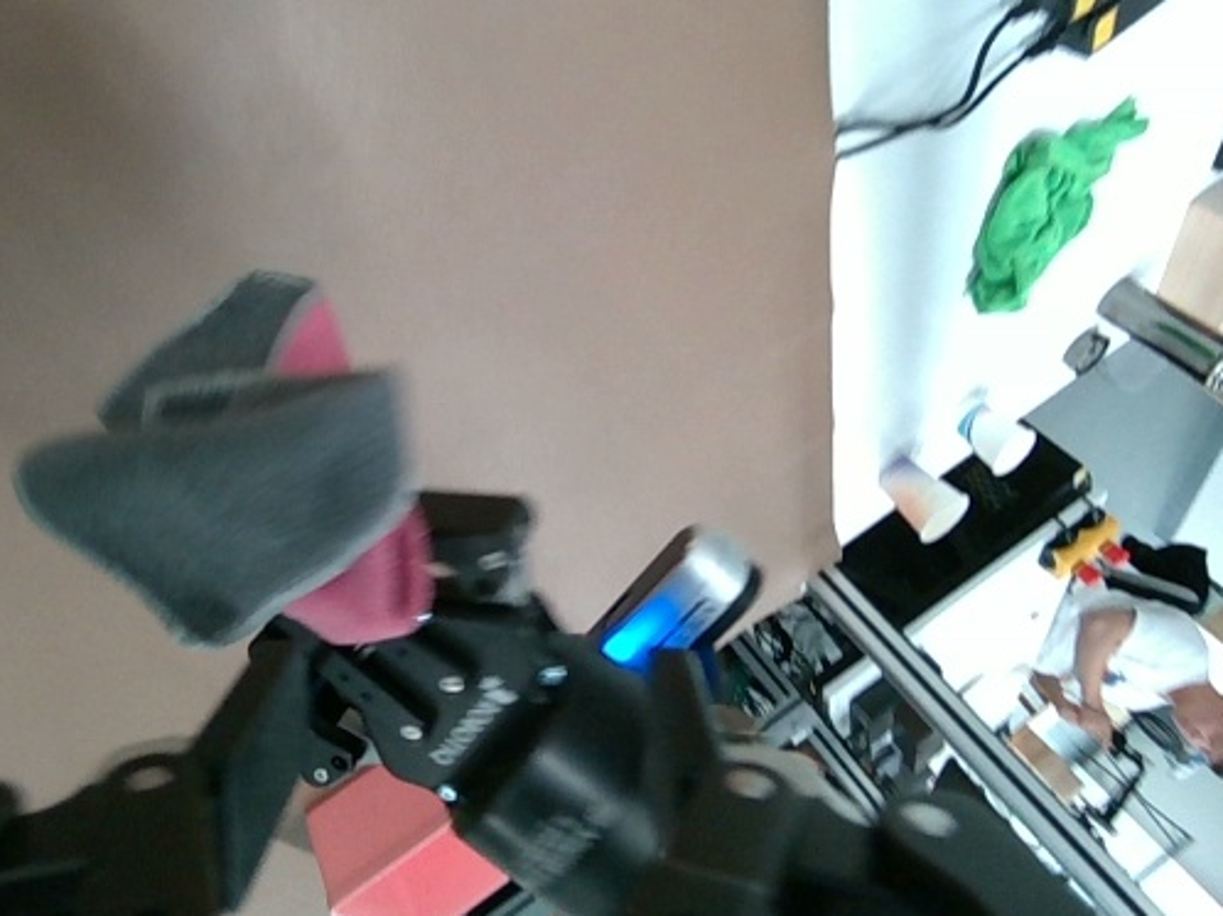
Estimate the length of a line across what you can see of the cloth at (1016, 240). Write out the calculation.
Physical span: about 20.8 cm
Edge pixels: (976, 306), (1091, 120)
Span in pixels = sqrt((1091 - 976)^2 + (306 - 120)^2) = 219 px
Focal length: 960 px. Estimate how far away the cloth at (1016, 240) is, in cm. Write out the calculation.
Depth = focal length * physical span / span in pixels = 960 * 20.8 / 219 = 91.2 cm
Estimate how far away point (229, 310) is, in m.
0.260
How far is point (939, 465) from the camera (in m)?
1.253
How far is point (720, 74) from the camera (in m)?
0.628
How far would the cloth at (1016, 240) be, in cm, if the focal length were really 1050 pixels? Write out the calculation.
Depth = focal length * physical span / span in pixels = 1050 * 20.8 / 219 = 99.7 cm
